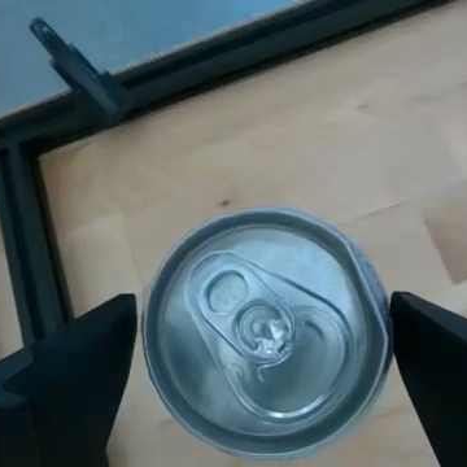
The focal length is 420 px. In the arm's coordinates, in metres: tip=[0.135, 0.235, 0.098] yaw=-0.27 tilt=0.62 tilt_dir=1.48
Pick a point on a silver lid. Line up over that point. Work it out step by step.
Silver lid: pixel (262, 330)
Spot straight below the gripper: (255, 311)
Gap right in the image: about 0.003 m
Gap up in the image: about -0.006 m
Image right, in the arm's axes = (cos(yaw), sin(yaw)) = (cos(-0.27), sin(-0.27)) = (0.964, -0.267)
Image up, in the arm's axes = (-sin(yaw), cos(yaw)) = (0.267, 0.964)
Move = gap right * image right + gap up * image up = 0.003 * (0.964, -0.267) + (-0.006) * (0.267, 0.964) = (0.001, -0.007) m
Goal = tip + move = (0.135, 0.235) + (0.001, -0.007) = (0.136, 0.228) m
Distance to move = sqrt(0.001^2 + (-0.007)^2) = 0.007 m
Already lined up (within 0.02 m)? 0.007 < 0.02, so yes
